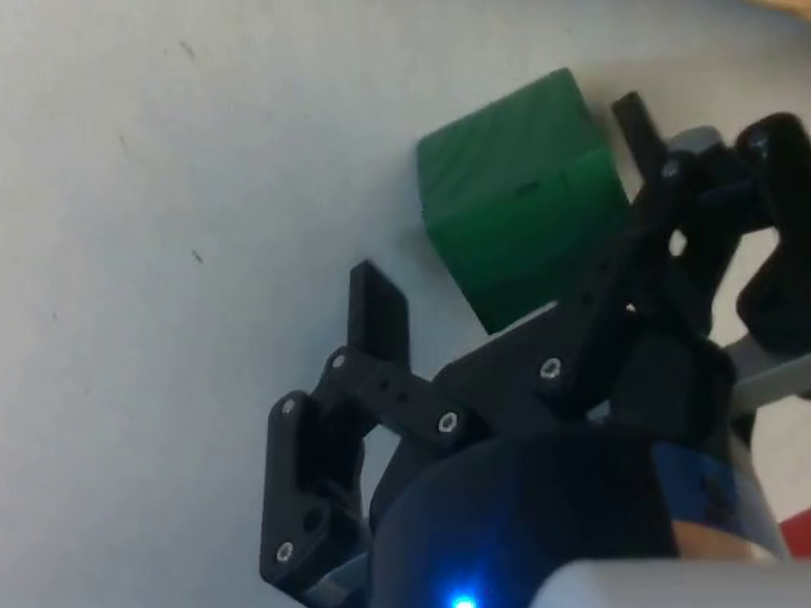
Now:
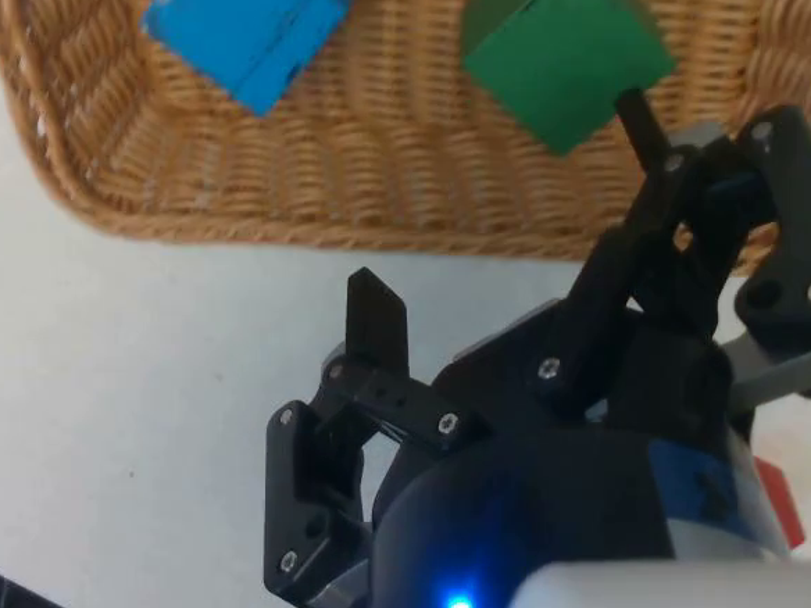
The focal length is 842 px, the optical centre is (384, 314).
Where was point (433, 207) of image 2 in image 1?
out of view
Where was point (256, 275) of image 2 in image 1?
[341, 77]
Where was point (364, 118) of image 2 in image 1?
out of view
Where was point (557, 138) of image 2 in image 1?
out of view
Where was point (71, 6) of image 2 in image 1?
out of view
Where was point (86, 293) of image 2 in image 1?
[11, 37]
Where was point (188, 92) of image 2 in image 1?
out of view
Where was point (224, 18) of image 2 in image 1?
out of view
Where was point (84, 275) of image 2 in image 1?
out of view
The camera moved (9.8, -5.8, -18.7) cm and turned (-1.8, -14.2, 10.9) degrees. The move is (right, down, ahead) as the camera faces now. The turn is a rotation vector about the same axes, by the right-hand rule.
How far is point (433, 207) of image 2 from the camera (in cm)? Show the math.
Same point in image 1: out of view, so can't triangulate
Estimated depth ≈ 32.8 cm
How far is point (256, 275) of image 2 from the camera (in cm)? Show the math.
Same point in image 1: (341, 77)
Lens distortion: small
Corrected for the turn = (341, 77) rotated by (1.8, 14.2, -10.9) degrees = (503, 38)
Shift in x = 503 - 256 = 247 px
Pixels from centre = 503 - 384 = 119 px
Depth = (focal length * move right - pixels from centre * move ahead) / shift = (842 * 9.8 - 119 * (-18.7)) / 247 = (8251.6 - (-2225.3)) / 247 = 10476.9 / 247 = 42.4 cm
